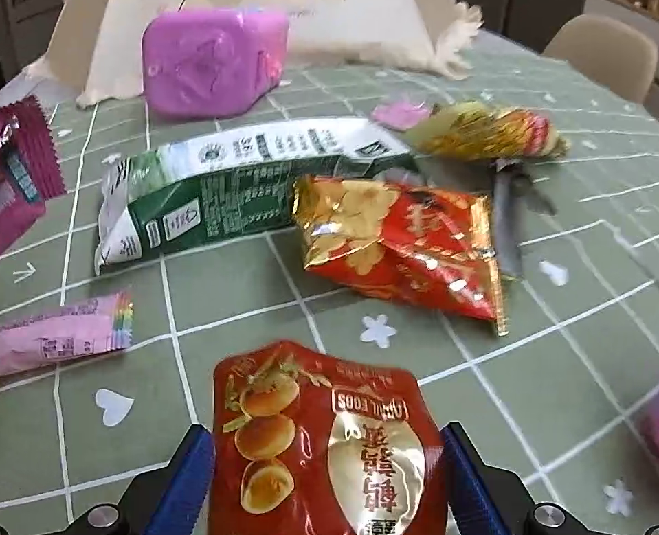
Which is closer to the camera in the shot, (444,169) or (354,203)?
(354,203)

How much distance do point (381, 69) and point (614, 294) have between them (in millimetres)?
320

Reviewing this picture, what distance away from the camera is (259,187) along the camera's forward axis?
0.602 feet

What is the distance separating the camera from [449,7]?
60.8cm

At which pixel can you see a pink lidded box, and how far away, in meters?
[214,64], 0.260 meters

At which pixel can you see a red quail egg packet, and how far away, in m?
[324, 461], 0.096 m

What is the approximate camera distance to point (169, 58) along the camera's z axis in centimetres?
25.3

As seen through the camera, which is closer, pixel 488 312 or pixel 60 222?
pixel 488 312

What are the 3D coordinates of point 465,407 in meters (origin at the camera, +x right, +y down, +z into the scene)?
(0.047, 0.047, 0.134)

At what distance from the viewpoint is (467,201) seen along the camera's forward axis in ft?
0.603

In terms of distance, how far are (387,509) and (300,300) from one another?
0.092m

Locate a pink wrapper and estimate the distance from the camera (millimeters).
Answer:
(27, 345), 129 millimeters

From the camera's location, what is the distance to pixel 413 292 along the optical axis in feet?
0.511

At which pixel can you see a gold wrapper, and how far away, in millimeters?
[488, 132], 203 millimeters

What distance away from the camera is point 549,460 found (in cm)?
11.9

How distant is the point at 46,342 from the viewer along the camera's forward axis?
0.130 metres

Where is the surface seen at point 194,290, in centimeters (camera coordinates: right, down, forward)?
(-5.5, 0.8, 16.8)

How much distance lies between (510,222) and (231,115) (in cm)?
20.2

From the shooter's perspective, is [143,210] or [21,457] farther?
[143,210]

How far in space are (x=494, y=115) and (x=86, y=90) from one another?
0.372m

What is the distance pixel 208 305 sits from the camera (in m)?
0.162
